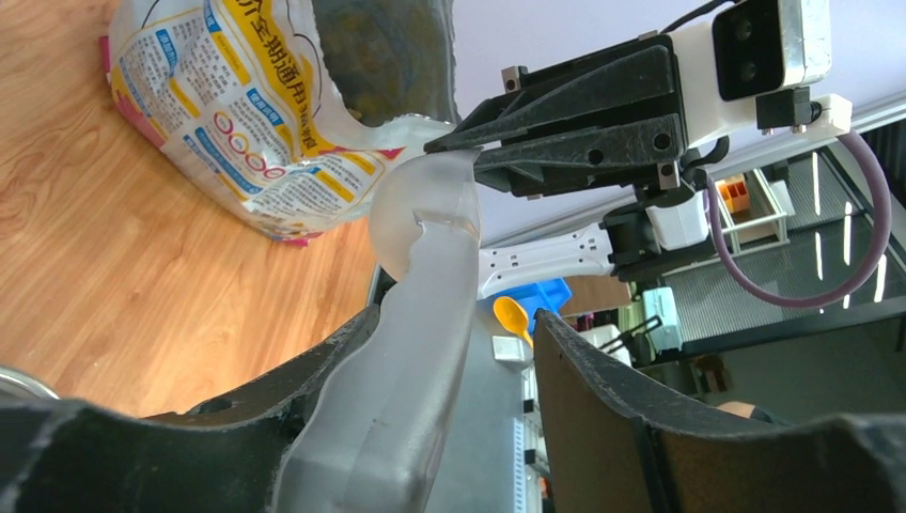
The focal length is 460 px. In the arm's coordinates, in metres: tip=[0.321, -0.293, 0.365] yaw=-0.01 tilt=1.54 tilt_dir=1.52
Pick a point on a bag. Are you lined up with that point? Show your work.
Bag: at (228, 95)
Spot straight below the gripper: (33, 455)
Error right in the picture ≈ -0.036 m (measured parallel to the ground, though from here the point appears right of the landing spot)
Error up in the picture ≈ 0.233 m
Picture right, in the arm's axes = (cos(yaw), sin(yaw)) = (cos(-0.01), sin(-0.01)) = (1.000, -0.010)
Picture up, in the arm's axes = (-sin(yaw), cos(yaw)) = (0.010, 1.000)
Move = error right · picture right + error up · picture up = -0.036 · (1.000, -0.010) + 0.233 · (0.010, 1.000) = (-0.034, 0.233) m
New position = tip + move = (0.321, -0.293) + (-0.034, 0.233) = (0.287, -0.060) m
Length of the move = √((-0.034)² + 0.233²) = 0.235 m
Lined up (within 0.02 m)? 0.235 ≥ 0.02, so no
